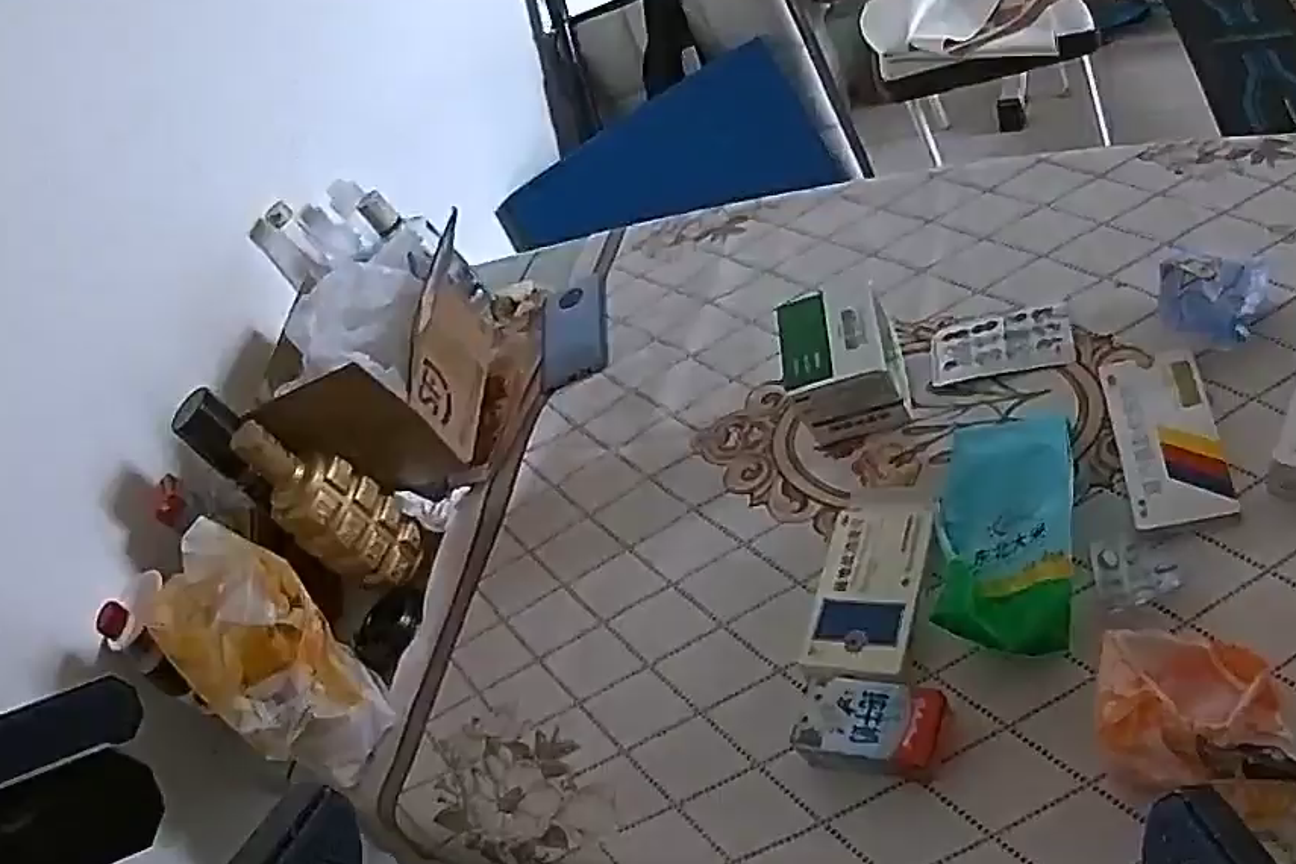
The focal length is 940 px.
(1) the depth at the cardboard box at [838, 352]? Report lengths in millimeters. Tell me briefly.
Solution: Along the camera's viewing axis, the cardboard box at [838, 352] is 641 millimeters out.
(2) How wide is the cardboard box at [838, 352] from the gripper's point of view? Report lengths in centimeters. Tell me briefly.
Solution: The cardboard box at [838, 352] is approximately 8.5 centimeters in width.
